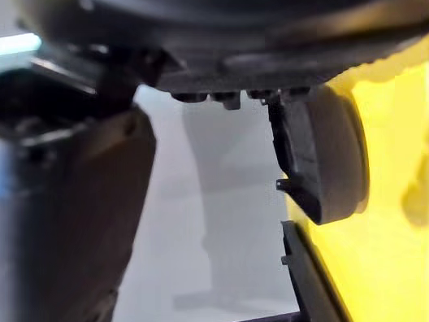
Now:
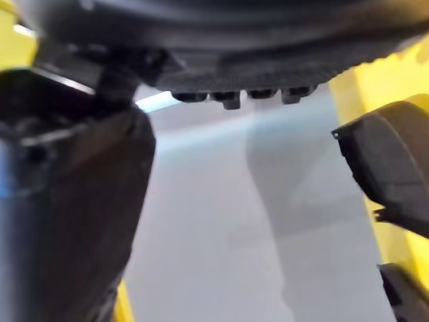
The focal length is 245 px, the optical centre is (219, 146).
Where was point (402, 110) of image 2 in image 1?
hidden
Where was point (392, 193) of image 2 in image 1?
[299, 164]
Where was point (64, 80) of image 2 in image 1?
moved
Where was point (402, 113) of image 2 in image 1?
hidden
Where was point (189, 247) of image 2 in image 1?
hidden
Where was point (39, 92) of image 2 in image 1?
on the gripper
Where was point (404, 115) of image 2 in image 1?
hidden
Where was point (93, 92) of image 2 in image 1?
on the gripper
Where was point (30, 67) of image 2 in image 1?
on the gripper
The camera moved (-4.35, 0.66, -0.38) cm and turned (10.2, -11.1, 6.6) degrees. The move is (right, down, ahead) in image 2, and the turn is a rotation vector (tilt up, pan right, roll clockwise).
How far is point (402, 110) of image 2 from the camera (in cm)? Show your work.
Match in image 1: hidden, so can't triangulate
Depth by eye ≈ 24.6 cm
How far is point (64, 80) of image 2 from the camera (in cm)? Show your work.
Match in image 1: it moved, so can't triangulate
Depth by eye ≈ 4.2 cm
